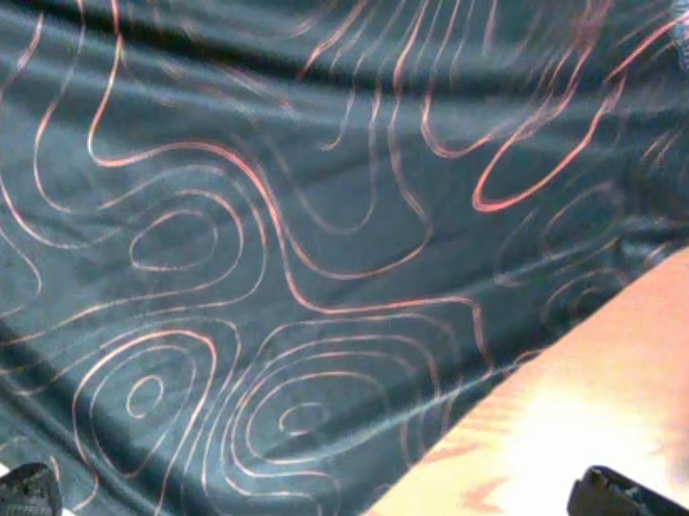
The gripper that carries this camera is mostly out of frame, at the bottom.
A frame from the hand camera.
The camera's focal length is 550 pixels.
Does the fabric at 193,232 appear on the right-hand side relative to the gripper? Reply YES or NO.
NO.

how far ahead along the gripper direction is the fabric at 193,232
~19.4 cm.

